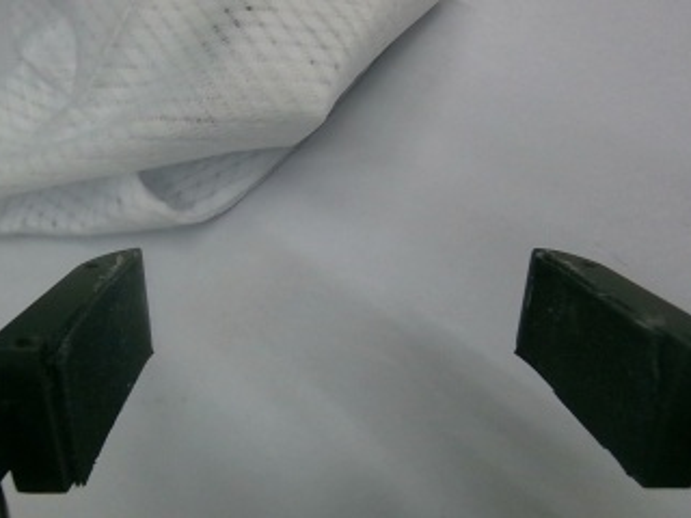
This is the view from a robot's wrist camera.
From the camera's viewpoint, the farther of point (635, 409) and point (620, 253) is point (620, 253).
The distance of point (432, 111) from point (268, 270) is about 86mm.
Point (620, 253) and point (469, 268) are 44mm apart.
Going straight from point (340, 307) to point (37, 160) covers 105mm.
